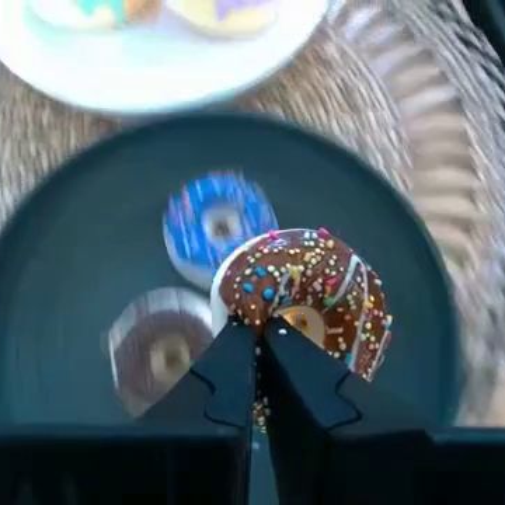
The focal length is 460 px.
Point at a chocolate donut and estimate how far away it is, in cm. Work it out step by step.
Position in the image: (160, 334)
Edges: (115, 385), (197, 296)
Size in the image = √((197 − 115)² + (385 − 296)²) = 121 px
Real size ≈ 4.8 cm
Depth = focal length × real size ÷ size in the image = 460 × 4.8 ÷ 121 = 18.2 cm
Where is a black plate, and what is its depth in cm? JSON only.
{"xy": [76, 258], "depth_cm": 21.0}
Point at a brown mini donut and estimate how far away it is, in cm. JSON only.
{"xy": [298, 278], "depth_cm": 10.8}
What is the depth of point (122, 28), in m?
0.253
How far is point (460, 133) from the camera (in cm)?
23.6
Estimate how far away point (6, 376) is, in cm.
18.3
